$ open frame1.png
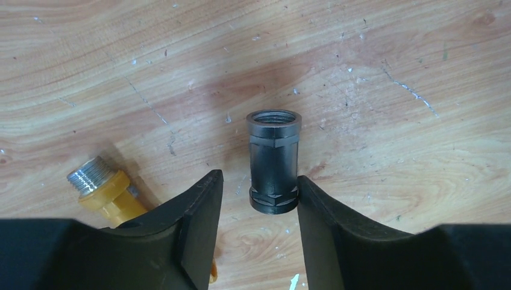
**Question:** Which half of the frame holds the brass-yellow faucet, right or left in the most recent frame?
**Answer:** left

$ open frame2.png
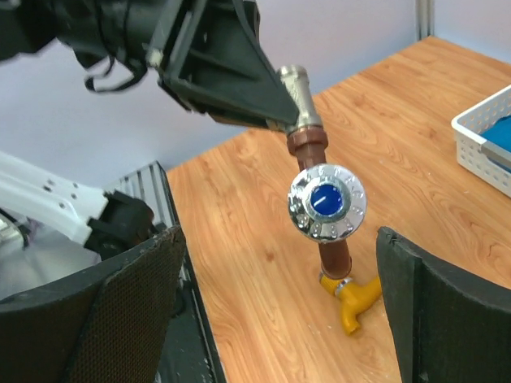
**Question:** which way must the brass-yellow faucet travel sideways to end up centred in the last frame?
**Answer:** left

